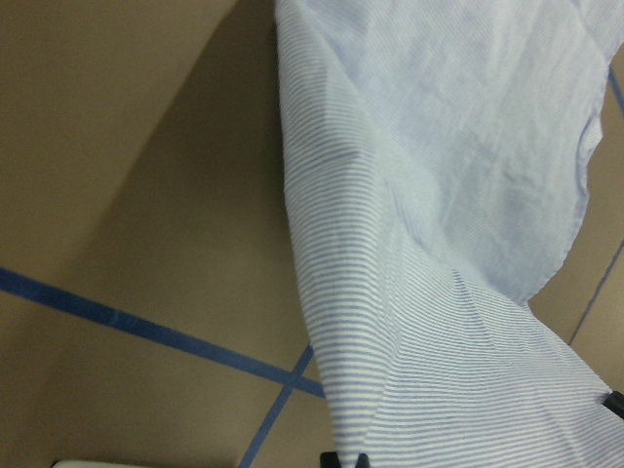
Input: Which one is farther, camera-wise: the point at (583, 184) or the point at (475, 67)? Format: JSON
Output: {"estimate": "point at (583, 184)"}
Input: Which one is farther, camera-wise: the point at (161, 288) or the point at (325, 314)? Format: JSON
Output: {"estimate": "point at (161, 288)"}
Input: Which one is farther, camera-wise: the point at (269, 264) or the point at (145, 165)? Format: JSON
Output: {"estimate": "point at (269, 264)"}
